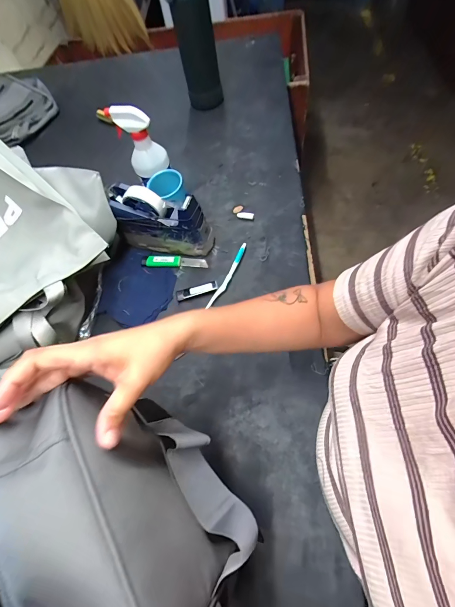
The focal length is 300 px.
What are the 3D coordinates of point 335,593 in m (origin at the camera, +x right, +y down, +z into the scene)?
(0.128, 0.344, 0.351)

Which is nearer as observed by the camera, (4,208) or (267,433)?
(267,433)

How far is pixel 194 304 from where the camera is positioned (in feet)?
1.847

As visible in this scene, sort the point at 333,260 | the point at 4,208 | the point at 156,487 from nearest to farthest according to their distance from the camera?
the point at 156,487, the point at 4,208, the point at 333,260

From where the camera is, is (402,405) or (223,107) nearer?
(402,405)

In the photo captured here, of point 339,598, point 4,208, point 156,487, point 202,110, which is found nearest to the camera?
point 156,487

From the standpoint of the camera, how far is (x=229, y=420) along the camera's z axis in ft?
1.508

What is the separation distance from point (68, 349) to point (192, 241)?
0.378 metres

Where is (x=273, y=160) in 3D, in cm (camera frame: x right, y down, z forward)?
(10.8, -33.6, 69.4)

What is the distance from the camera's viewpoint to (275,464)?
421mm

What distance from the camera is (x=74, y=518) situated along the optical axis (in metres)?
0.195

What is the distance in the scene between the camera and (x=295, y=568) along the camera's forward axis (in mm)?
366

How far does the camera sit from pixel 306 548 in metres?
0.374

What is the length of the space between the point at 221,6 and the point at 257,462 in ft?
6.463

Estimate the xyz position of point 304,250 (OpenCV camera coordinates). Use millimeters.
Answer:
(150, -104, 576)

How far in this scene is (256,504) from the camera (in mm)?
403

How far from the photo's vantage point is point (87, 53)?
1.546m

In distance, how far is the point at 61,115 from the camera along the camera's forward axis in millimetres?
923

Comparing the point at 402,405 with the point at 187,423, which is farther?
the point at 187,423

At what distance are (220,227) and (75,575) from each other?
56.2 cm

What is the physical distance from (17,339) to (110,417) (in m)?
0.321

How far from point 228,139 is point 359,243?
3.278ft

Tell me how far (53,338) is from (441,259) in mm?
500
